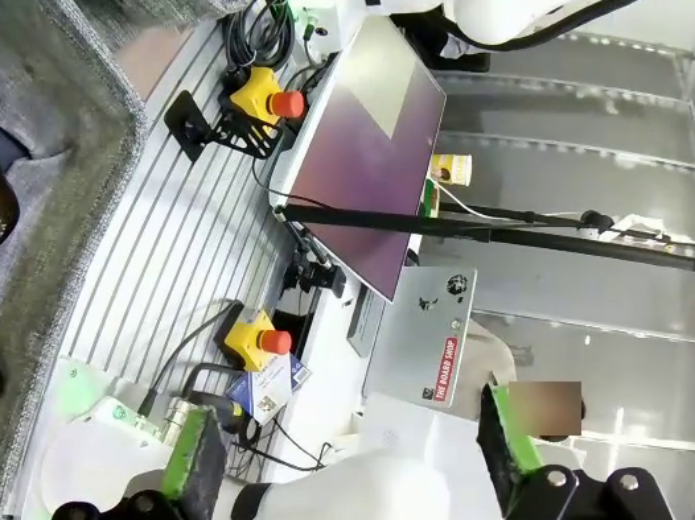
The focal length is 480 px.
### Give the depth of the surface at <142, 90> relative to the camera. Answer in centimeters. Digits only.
34

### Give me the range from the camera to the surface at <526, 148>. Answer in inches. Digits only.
117

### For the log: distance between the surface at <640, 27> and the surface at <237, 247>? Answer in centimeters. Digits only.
356

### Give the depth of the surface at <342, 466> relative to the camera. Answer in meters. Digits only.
0.36

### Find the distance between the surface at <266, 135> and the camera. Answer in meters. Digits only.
0.57

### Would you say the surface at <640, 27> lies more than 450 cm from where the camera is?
No

